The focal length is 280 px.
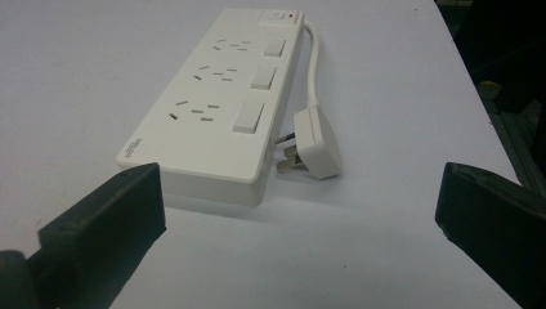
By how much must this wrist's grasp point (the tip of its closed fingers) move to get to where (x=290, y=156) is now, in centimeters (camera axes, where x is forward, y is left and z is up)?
(7.4, -0.3, 0.5)

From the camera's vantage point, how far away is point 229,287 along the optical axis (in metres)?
0.14

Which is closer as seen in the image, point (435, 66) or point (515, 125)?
point (435, 66)

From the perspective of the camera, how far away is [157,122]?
182 millimetres

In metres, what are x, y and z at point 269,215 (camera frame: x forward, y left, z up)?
(0.163, 0.002, -0.036)

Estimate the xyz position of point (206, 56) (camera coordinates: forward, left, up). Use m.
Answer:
(0.234, 0.055, 0.082)

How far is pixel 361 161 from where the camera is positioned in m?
0.19

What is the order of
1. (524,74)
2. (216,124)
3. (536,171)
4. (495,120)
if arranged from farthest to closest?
(495,120), (524,74), (536,171), (216,124)

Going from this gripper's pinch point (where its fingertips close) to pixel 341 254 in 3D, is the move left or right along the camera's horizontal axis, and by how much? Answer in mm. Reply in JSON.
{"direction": "right", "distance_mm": 28}

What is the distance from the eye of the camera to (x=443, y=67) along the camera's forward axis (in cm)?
25.3

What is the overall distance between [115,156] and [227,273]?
12.0 cm

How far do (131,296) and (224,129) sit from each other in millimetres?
102

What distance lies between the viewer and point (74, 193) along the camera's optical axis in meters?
0.18

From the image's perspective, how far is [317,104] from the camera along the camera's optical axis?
0.612ft

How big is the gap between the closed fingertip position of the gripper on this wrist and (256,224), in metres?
0.06

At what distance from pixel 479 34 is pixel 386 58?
41.82 inches

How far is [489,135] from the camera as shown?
19.7 centimetres

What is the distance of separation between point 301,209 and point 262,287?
4.9cm

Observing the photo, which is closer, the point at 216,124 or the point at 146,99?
the point at 216,124

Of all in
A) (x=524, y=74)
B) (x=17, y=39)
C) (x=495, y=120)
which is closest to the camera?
(x=17, y=39)

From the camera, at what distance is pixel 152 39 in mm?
309

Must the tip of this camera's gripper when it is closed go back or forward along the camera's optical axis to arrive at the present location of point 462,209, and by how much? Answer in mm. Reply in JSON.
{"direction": "back", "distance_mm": 34}

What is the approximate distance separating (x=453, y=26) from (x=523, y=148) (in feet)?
3.19

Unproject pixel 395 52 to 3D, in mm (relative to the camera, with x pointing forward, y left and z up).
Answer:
(273, -121, 100)

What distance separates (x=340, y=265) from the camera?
0.14 metres

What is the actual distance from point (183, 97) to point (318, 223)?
12.6cm

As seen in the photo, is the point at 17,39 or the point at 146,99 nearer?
the point at 146,99
